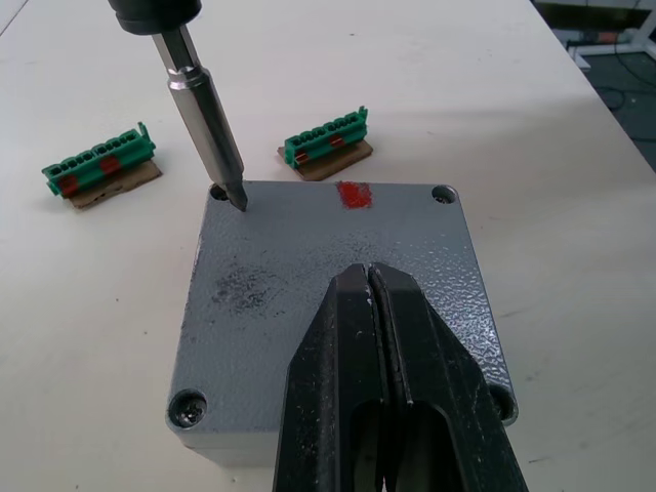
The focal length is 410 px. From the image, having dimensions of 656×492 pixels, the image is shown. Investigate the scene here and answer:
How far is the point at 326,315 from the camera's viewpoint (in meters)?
0.083

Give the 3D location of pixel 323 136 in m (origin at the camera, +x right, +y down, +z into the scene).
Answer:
(-0.002, -0.050, 0.187)

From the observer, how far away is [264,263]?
0.103m

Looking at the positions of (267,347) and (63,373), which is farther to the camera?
(63,373)

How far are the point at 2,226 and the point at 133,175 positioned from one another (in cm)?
5.6

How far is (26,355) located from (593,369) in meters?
0.192

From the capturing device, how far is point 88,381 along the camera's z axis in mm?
127

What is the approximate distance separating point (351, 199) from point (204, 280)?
0.047 metres

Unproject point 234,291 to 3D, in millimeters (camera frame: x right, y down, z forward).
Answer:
(-23, 11, 98)

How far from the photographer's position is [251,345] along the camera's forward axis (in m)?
0.090

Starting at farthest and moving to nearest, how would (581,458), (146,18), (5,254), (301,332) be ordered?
(5,254)
(581,458)
(301,332)
(146,18)

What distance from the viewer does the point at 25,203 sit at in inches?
6.91

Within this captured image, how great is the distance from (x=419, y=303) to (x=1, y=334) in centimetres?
14.3

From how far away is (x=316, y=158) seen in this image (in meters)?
0.194

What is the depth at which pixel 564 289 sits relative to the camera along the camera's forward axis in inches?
6.17

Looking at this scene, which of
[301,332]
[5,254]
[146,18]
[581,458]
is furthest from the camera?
[5,254]

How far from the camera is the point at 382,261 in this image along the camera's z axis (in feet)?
0.344

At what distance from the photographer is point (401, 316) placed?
76 millimetres

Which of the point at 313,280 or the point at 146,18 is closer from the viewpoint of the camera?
the point at 146,18

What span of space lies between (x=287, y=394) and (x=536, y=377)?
10.4 centimetres

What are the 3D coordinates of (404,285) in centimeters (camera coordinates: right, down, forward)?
(1.7, 0.9, 8.8)

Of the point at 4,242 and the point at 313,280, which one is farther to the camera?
the point at 4,242

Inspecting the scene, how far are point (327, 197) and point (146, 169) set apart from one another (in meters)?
0.112
